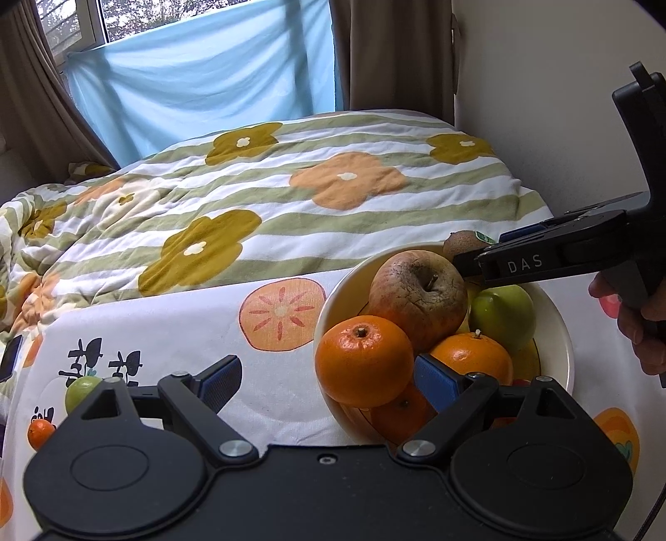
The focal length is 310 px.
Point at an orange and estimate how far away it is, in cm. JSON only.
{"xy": [363, 360], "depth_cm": 16.3}
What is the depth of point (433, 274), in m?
0.20
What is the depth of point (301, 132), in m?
0.95
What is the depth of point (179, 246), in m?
0.65
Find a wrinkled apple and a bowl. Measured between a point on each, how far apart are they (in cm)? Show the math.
Wrinkled apple: at (417, 294), depth ≈ 19.2 cm
Bowl: at (558, 333), depth ≈ 19.5 cm
Gap across the image ≈ 13.0 cm
Depth gap = 19.5 - 19.2 = 0.3 cm
Distance = √(gap across the image² + depth gap²) = √(13.0² + 0.3²) = 13.0 cm
